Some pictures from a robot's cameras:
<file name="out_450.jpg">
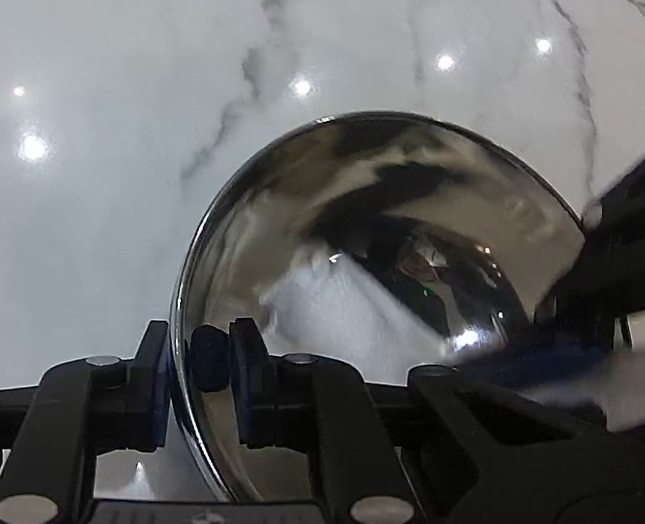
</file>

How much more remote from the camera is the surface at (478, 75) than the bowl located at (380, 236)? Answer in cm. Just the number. 8.8
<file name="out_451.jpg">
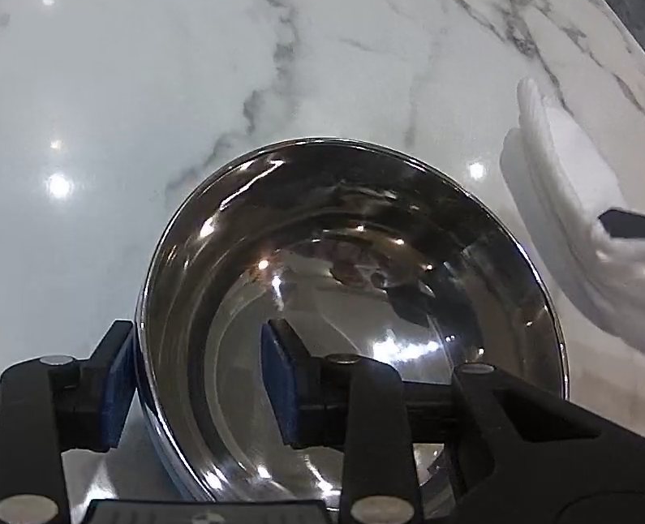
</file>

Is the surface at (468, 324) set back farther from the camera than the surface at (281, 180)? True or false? true
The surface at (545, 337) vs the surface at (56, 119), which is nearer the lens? surface at (545, 337)
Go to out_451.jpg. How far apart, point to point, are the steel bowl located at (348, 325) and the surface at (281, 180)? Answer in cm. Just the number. 4.9
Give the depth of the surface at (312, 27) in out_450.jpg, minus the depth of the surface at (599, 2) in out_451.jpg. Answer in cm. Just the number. -25.7
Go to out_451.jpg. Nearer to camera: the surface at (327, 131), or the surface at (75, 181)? surface at (75, 181)
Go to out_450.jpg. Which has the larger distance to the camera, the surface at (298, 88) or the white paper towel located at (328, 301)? surface at (298, 88)
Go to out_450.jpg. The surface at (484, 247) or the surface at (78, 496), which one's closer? surface at (78, 496)
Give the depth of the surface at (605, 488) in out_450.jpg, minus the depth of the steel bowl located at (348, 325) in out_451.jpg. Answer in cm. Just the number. -11.8
